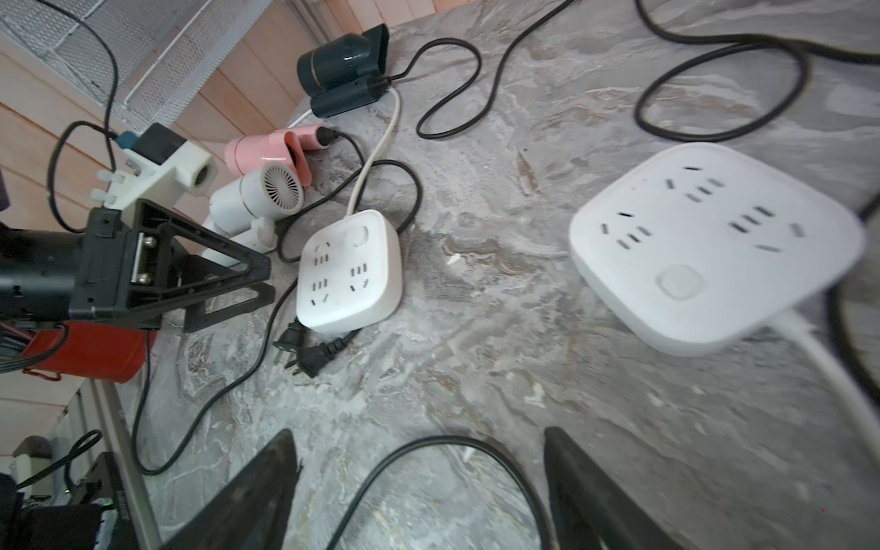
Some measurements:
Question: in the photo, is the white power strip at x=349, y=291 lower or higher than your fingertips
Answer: higher

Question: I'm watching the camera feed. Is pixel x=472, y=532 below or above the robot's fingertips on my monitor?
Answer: below

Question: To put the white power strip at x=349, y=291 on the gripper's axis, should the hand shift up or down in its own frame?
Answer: down

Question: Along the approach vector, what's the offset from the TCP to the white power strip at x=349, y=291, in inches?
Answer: around 6.4 in

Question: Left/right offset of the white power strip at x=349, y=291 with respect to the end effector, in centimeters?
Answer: left 6.3 cm

